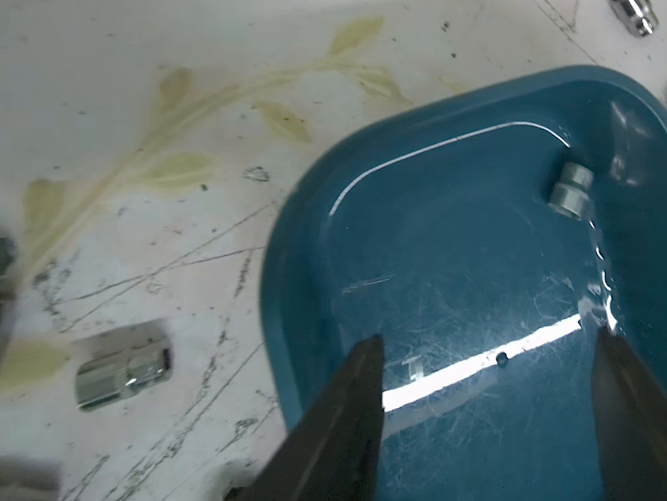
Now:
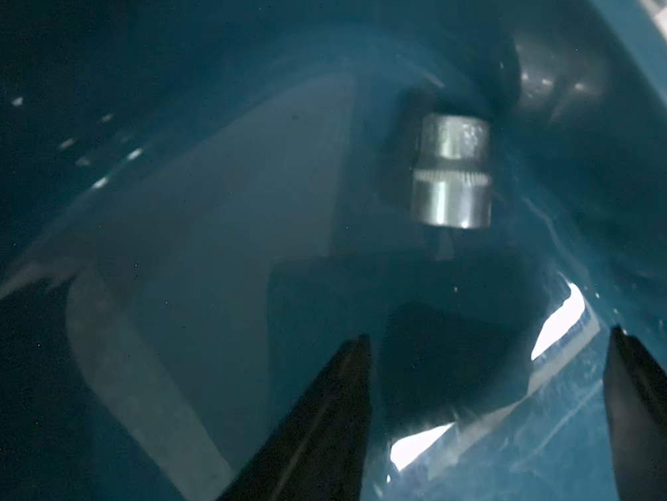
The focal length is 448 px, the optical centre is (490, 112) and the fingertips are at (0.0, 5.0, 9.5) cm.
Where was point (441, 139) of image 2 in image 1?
[575, 173]
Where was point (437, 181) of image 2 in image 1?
[568, 190]
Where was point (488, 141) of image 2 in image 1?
[592, 182]
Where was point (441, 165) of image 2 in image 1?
[572, 184]
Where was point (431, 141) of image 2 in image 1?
[569, 173]
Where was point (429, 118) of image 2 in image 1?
[570, 163]
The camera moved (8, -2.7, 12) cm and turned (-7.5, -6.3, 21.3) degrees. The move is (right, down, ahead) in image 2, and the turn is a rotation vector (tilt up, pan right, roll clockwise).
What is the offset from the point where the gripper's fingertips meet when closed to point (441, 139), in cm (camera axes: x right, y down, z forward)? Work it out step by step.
Match in image 1: (575, 173)
Lens distortion: small
Without the rotation = (575, 173) rotated by (7.5, 6.3, -21.3) degrees = (632, 71)
Disparity in x = 632 - 441 = 191 px
Pixels from centre = 632 - 490 = 142 px
Depth = (focal length · move right - pixels from centre · move ahead) / disparity = (448 · 8 - 142 · 12) / 191 = (3584 - 1704) / 191 = 1880 / 191 = 9.8 cm
Right of the camera = (x - centre x) · depth / focal length = (441 - 490) · 9.8 / 448 = -1.1 cm
Down from the camera = (y - centre y) · depth / focal length = (139 - 112) · 9.8 / 448 = 0.6 cm
Offset = (right, down, depth) - fingertips = (-1.1, 0.6, 9.8) - (0.0, 5.0, 9.5) = (-1.1, -4.4, 0.3) cm
Between the fingers? no
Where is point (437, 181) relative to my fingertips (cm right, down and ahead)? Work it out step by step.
Match in image 1: (568, 190)
Lens distortion: small
Without the rotation = (568, 190) rotated by (7.5, 6.3, -21.3) degrees = (631, 90)
Disparity in x = 631 - 437 = 194 px
Pixels from centre = 631 - 490 = 141 px
Depth = (focal length · move right - pixels from centre · move ahead) / disparity = (448 · 8 - 141 · 12) / 194 = (3584 - 1692) / 194 = 1892 / 194 = 9.8 cm
Right of the camera = (x - centre x) · depth / focal length = (437 - 490) · 9.8 / 448 = -1.2 cm
Down from the camera = (y - centre y) · depth / focal length = (181 - 112) · 9.8 / 448 = 1.5 cm
Offset = (right, down, depth) - fingertips = (-1.2, 1.5, 9.8) - (0.0, 5.0, 9.5) = (-1.2, -3.5, 0.3) cm
Between the fingers? no
